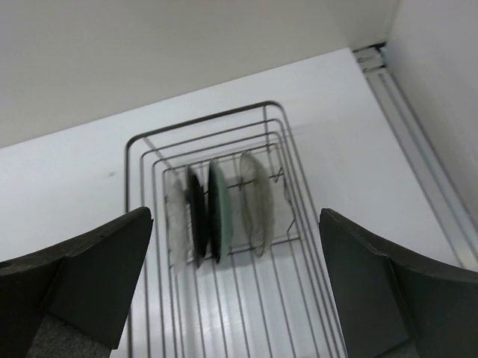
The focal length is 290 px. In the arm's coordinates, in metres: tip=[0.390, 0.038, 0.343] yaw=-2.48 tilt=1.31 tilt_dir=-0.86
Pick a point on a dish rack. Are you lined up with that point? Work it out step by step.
Dish rack: pixel (249, 305)
Going straight down, the gripper lands at: (285, 279)
Offset right in the picture ≈ -0.054 m
Offset up in the picture ≈ -0.035 m
Picture right, in the arm's axes = (cos(yaw), sin(yaw)) = (cos(-2.48), sin(-2.48)) = (-0.789, -0.614)
Picture up, in the arm's axes = (-sin(yaw), cos(yaw)) = (0.614, -0.789)
Move = offset right × picture right + offset up × picture up = -0.054 × (-0.789, -0.614) + (-0.035) × (0.614, -0.789) = (0.021, 0.061) m
Target = tip + move = (0.390, 0.038) + (0.021, 0.061) = (0.411, 0.099) m
Distance to move = √(0.021² + 0.061²) = 0.065 m
Lined up (within 0.02 m)? 0.065 ≥ 0.02, so no
